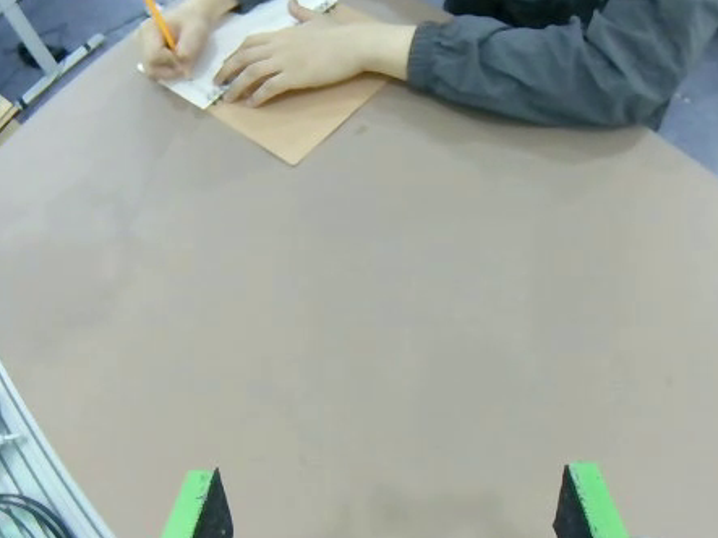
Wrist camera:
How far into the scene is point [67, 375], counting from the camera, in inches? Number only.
19.0
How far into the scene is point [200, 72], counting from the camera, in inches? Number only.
24.6
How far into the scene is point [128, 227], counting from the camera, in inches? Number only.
21.4
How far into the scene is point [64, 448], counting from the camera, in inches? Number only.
17.7
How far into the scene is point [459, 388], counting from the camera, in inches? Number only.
16.9
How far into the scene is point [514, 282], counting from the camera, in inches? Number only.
18.2
